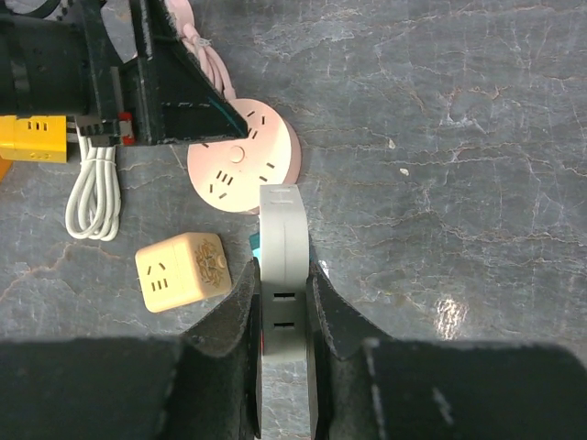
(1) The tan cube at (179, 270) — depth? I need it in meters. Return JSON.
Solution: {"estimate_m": 0.292}
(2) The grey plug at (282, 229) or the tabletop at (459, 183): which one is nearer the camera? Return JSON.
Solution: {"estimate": "grey plug"}
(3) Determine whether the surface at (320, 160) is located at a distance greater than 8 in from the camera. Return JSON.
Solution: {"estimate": true}
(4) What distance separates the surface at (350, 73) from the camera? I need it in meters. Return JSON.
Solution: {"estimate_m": 0.315}
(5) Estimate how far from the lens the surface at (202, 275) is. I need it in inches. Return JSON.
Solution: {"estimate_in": 11.6}
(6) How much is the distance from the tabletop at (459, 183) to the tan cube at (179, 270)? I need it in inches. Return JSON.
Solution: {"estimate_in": 9.3}
